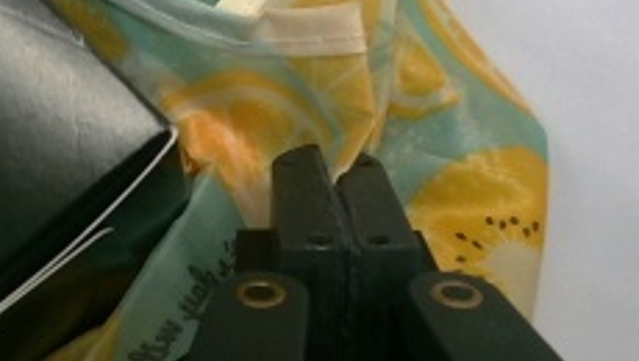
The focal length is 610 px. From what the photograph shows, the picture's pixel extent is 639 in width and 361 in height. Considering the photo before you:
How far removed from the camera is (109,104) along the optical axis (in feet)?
0.232

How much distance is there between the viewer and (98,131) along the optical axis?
6.9cm

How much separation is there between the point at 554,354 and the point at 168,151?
4.6 centimetres

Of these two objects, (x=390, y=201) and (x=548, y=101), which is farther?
(x=548, y=101)

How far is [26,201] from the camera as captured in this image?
0.065 metres

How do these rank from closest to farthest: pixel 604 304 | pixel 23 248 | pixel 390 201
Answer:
pixel 23 248 → pixel 390 201 → pixel 604 304

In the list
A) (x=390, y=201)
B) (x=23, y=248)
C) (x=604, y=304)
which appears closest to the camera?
(x=23, y=248)

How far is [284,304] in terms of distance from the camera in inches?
2.73

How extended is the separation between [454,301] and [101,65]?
0.164ft

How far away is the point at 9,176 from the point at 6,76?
1.3 cm

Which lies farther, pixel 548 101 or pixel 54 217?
pixel 548 101

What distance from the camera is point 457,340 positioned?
0.064 metres

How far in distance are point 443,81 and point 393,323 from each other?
56mm

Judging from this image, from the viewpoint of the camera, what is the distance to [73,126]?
69 mm

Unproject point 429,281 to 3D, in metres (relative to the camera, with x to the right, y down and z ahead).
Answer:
(0.013, 0.012, 0.075)

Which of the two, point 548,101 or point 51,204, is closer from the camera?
point 51,204

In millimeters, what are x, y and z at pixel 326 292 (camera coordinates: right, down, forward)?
(1, 15, 80)

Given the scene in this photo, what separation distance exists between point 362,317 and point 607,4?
0.391 ft

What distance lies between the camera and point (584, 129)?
0.145 metres

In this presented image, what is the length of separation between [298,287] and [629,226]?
3.82 inches

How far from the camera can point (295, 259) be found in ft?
0.258

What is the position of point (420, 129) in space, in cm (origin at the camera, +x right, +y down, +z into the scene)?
(1.9, -1.0, 11.6)

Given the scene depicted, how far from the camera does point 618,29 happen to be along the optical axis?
0.508ft
